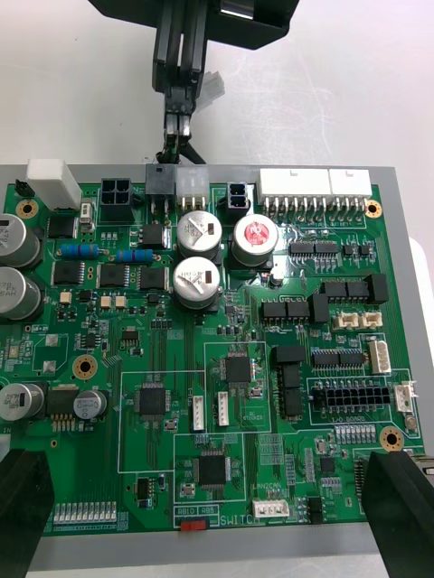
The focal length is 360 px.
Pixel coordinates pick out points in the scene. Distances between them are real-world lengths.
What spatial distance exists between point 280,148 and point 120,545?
0.34 m

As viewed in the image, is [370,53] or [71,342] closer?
[71,342]

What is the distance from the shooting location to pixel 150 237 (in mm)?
149

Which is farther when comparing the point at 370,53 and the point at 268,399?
the point at 370,53

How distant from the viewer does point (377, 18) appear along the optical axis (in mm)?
415

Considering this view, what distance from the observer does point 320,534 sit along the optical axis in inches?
4.97

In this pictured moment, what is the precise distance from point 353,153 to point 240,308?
11.45 inches

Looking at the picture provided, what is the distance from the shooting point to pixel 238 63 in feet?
1.26

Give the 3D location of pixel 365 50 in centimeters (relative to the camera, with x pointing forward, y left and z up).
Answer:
(40.0, -17.5, 27.4)

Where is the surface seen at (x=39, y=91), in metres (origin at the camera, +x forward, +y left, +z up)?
(0.355, 0.174, 0.201)

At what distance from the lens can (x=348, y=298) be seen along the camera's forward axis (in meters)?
0.15

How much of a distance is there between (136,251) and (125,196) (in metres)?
0.02

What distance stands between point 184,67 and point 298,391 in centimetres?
14.9

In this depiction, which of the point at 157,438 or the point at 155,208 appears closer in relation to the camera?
the point at 157,438

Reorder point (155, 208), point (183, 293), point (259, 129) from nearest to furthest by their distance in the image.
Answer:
point (183, 293), point (155, 208), point (259, 129)

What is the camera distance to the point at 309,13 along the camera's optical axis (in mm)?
411

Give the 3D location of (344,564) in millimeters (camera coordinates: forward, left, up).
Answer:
(260, -98, -204)

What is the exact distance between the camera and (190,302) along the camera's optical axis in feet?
0.44

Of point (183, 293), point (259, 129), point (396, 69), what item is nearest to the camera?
point (183, 293)

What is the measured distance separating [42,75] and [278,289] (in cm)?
36.6

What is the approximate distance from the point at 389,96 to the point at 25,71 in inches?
15.19

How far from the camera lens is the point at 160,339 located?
0.467 ft

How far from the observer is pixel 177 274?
0.435 feet
